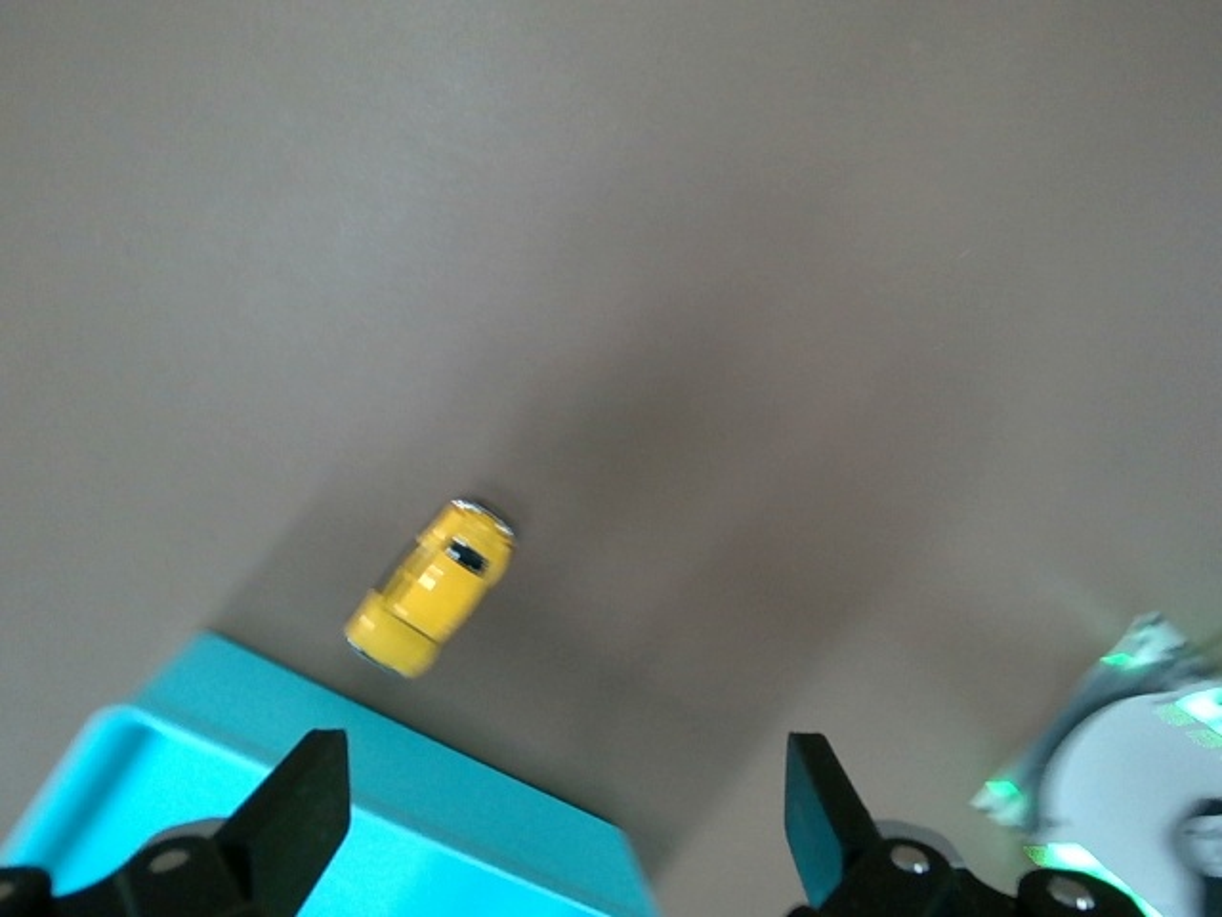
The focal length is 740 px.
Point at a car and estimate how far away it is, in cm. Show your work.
Pixel: (432, 589)
Edge pixels: (373, 661), (492, 513)
Apparent span = sqrt((492 - 373)^2 + (661 - 513)^2) = 190 px
Real span ≈ 9.8 cm
Depth = focal length * real span / apparent span = 740 * 9.8 / 190 = 38.2 cm
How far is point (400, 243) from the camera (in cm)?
37.7
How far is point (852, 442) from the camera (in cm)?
45.3
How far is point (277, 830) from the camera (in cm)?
12.0
